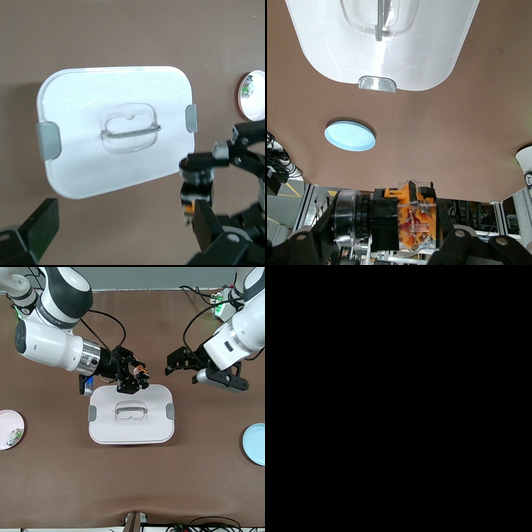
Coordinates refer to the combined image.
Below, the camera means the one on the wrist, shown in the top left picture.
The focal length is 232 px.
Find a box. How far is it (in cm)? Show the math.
Pixel: (85, 158)
Edge pixels: (113, 67), (119, 188)
Apparent span = √((119 - 113)² + (188 - 67)²) = 121 px
True span ≈ 23.8 cm
Depth = focal length × true span / apparent span = 232 × 23.8 / 121 = 45.6 cm
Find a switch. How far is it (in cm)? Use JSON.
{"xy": [194, 188], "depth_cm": 21.9}
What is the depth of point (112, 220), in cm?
62.4
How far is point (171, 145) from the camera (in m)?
0.516
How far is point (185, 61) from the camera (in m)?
0.697
